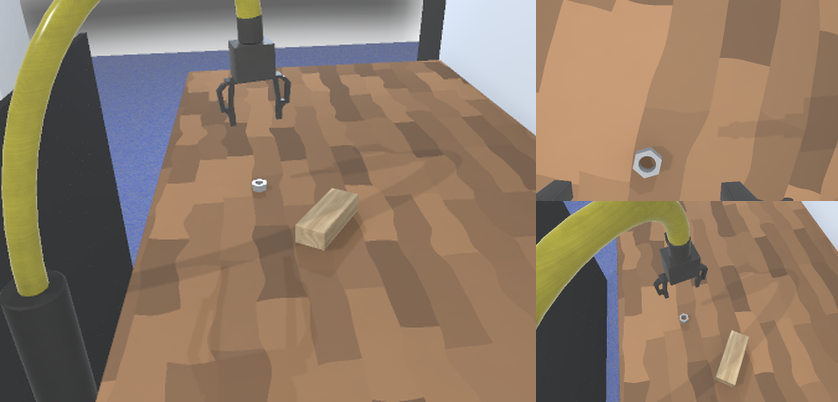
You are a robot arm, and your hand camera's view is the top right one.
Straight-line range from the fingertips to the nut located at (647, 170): 4.9 in.
